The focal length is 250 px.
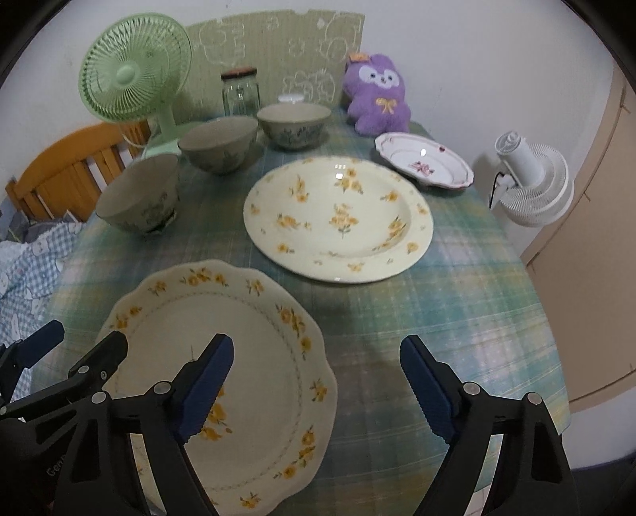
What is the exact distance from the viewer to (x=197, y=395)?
70 mm

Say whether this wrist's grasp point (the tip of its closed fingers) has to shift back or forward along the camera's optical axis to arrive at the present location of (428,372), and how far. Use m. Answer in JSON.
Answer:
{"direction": "back", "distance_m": 0.049}

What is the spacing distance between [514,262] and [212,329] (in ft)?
1.249

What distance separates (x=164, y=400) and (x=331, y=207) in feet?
0.877

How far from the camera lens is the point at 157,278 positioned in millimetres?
192

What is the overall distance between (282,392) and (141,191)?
0.313 m

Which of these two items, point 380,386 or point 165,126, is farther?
point 165,126

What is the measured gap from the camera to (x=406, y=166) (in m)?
0.364

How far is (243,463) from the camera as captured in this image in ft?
0.430

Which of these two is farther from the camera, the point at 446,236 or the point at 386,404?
the point at 446,236

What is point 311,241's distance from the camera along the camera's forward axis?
0.253 metres

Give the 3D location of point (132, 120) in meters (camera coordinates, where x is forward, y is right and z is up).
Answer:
(0.281, -0.331, 0.272)

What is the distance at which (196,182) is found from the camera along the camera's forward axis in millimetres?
334

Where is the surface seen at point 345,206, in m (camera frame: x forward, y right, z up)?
(0.292, 0.036, 0.080)

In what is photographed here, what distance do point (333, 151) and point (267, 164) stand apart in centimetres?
11.7

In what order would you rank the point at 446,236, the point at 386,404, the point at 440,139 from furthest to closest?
the point at 440,139
the point at 446,236
the point at 386,404

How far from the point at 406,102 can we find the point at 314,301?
1.947 feet

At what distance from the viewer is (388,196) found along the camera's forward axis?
0.286 meters

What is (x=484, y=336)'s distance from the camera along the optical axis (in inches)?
8.01

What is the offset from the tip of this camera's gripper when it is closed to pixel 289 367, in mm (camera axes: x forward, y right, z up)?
(44, -21, -35)

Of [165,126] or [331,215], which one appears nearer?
[331,215]

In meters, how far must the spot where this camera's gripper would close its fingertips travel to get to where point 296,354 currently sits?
0.055

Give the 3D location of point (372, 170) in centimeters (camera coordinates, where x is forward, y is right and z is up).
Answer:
(30.2, 7.5, 13.6)

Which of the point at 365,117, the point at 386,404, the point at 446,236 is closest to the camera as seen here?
the point at 386,404

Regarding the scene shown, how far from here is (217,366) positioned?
0.091m

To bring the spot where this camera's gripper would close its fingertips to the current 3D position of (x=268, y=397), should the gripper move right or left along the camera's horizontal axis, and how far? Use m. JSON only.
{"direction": "left", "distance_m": 0.037}

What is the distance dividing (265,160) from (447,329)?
355 millimetres
